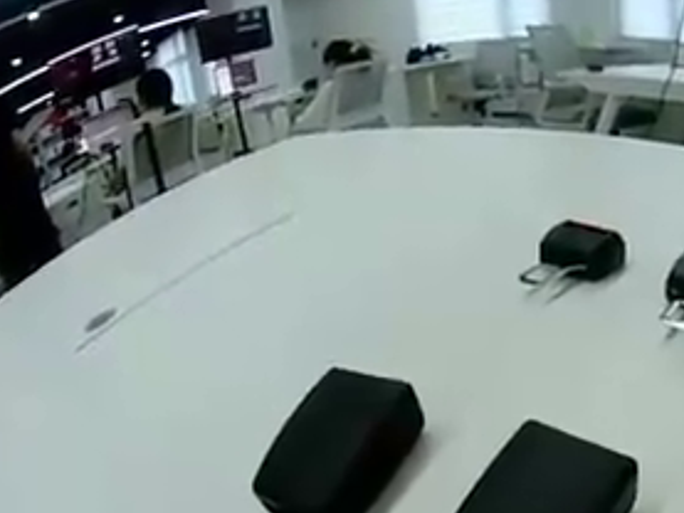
which of the point at (413, 262) and the point at (258, 376) does the camera see from farther away
the point at (413, 262)
which of the point at (413, 94) and the point at (539, 388) does the camera see from farther away
the point at (413, 94)
which of the point at (495, 437) and the point at (658, 304) does the camera see from farther away
the point at (658, 304)
Give the depth of the point at (225, 469) relative to the camera. (in inches)
10.0 inches
Please give distance of the point at (413, 262) from the point at (495, 437). (in inches)
7.9 inches
How much is the distance from the point at (658, 304) to the point at (413, 94), in inches?
152.0 inches
